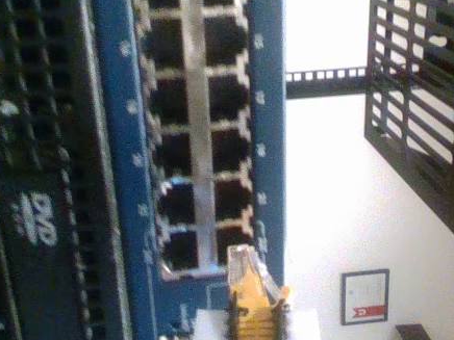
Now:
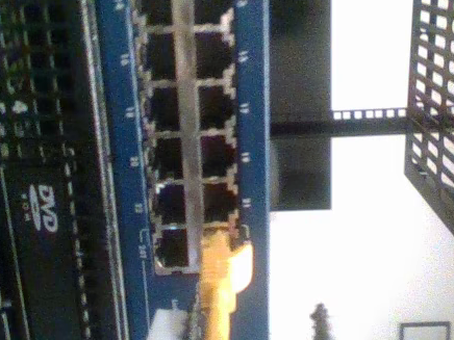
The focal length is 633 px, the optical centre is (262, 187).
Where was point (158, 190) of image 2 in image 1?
[164, 190]
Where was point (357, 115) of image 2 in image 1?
[309, 77]
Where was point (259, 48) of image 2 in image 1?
[277, 31]
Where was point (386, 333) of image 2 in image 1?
[328, 282]
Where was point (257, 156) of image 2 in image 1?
[274, 149]
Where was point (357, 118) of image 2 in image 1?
[309, 79]
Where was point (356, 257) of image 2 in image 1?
[299, 211]
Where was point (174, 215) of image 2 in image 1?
[182, 216]
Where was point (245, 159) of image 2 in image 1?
[260, 153]
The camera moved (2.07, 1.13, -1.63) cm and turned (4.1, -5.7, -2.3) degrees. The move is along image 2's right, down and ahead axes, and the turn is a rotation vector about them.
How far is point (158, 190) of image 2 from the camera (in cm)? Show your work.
Match in image 1: (164, 190)
Lens distortion: small
Corrected for the turn = (164, 190) rotated by (-4.1, 5.7, 2.3) degrees = (227, 232)
Parallax in x = 227 - 158 = 69 px
Pixels from centre = 227 - 262 = -35 px
Depth = (focal length · move right - pixels from centre · move ahead) / parallax = (633 · 2.07 - (-35) · (-1.63)) / 69 = (1310.31 - 57.05) / 69 = 1253.26 / 69 = 18.2 cm
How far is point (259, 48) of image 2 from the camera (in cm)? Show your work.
Match in image 1: (277, 31)
Lens distortion: small
Corrected for the turn = (277, 31) rotated by (-4.1, 5.7, 2.3) degrees = (345, 79)
Parallax in x = 345 - 259 = 86 px
Pixels from centre = 345 - 262 = 83 px
Depth = (focal length · move right - pixels from centre · move ahead) / parallax = (633 · 2.07 - 83 · (-1.63)) / 86 = (1310.31 - (-135.29)) / 86 = 1445.6 / 86 = 16.8 cm
